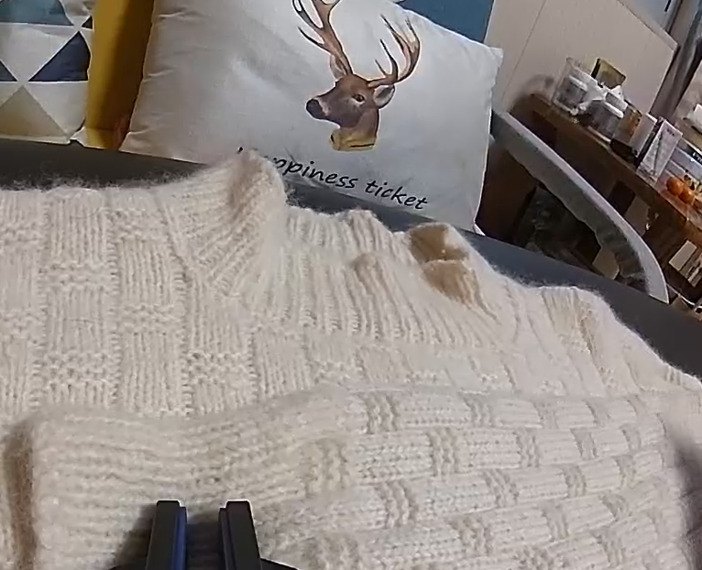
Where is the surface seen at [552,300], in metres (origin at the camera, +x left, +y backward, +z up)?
(-0.110, -0.294, -0.004)

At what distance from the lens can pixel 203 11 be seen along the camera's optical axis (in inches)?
23.33

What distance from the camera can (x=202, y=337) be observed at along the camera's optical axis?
165 millimetres

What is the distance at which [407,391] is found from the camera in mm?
183

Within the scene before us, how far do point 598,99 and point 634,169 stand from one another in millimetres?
217

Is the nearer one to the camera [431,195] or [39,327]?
[39,327]

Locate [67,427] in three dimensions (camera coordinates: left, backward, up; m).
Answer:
(0.065, -0.117, -0.033)

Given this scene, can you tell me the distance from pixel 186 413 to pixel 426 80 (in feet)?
2.233

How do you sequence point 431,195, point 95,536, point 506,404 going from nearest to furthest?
point 95,536 → point 506,404 → point 431,195

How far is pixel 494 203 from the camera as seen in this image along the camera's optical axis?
1373 millimetres

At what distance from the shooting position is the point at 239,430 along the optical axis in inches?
5.61

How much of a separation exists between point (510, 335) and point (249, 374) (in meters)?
0.133

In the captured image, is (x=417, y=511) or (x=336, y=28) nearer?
(x=417, y=511)

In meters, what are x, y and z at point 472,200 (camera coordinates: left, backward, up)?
(-0.188, -0.845, 0.130)

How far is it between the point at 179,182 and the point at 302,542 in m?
0.139

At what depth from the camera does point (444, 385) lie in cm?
19.9

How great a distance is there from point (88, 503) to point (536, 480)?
0.480ft

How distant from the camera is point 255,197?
0.693 feet

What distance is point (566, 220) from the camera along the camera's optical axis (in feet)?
4.501

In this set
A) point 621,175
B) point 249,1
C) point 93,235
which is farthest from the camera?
point 621,175

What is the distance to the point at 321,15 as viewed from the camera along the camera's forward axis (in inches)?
25.36

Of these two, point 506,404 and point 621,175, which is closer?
point 506,404

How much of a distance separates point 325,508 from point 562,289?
0.217 m
